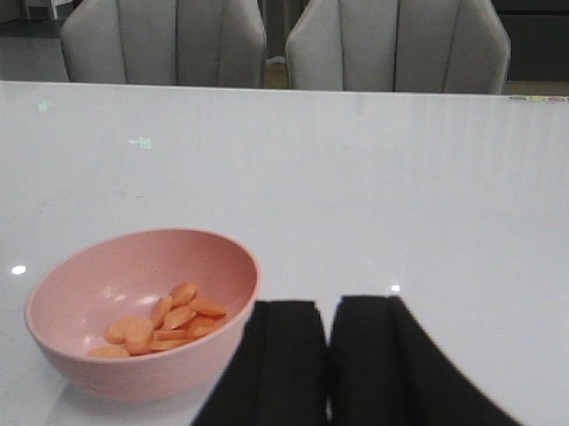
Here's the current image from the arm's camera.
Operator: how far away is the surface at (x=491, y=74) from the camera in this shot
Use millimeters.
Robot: The depth is 1043 millimeters.
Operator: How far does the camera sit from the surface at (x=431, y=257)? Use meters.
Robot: That's 0.464 meters.
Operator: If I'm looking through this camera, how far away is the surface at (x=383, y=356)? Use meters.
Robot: Depth: 0.097 meters.
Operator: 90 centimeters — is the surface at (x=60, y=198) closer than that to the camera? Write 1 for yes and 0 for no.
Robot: 1
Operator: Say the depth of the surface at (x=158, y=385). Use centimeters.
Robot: 31.3 centimeters.
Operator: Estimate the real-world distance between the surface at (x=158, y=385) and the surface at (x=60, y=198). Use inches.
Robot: ~13.3 inches
